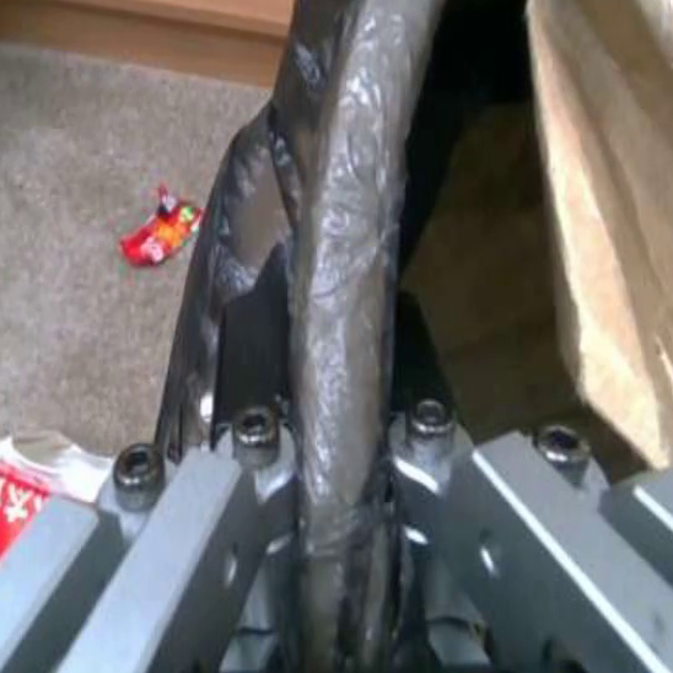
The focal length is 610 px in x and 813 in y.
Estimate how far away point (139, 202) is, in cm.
57.5
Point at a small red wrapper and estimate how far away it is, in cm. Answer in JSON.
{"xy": [161, 231], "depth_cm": 55.5}
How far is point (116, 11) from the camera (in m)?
0.69
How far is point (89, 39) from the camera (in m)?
0.71
